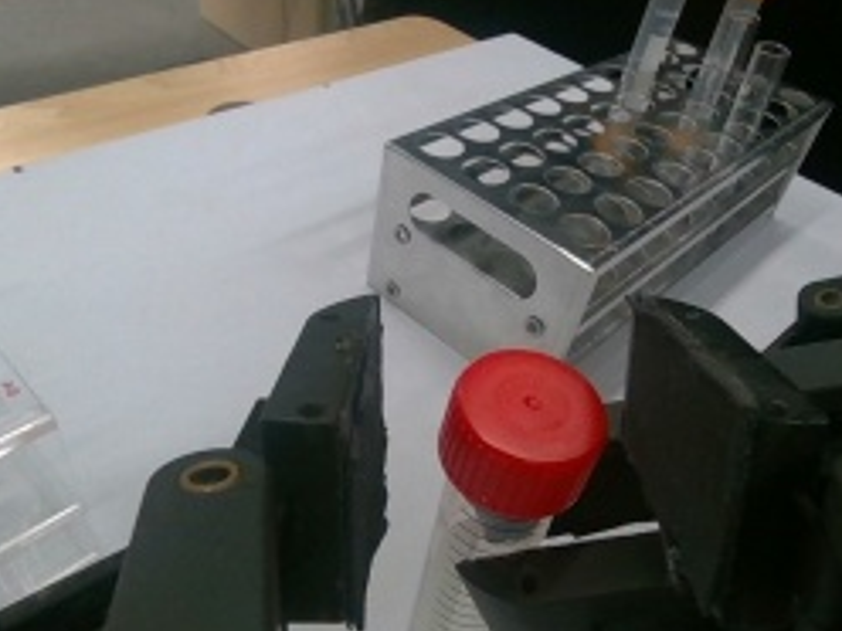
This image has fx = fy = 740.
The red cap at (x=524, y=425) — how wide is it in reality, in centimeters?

about 2 centimeters

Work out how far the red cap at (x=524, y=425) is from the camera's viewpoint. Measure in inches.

about 4 inches

